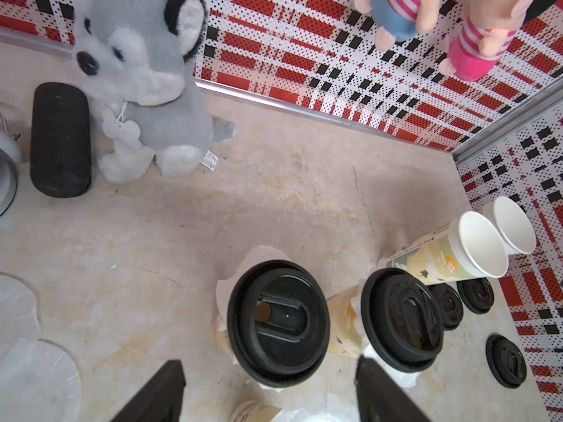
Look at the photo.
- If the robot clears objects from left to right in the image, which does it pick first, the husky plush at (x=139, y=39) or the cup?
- the husky plush
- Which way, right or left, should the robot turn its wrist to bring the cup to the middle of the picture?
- right
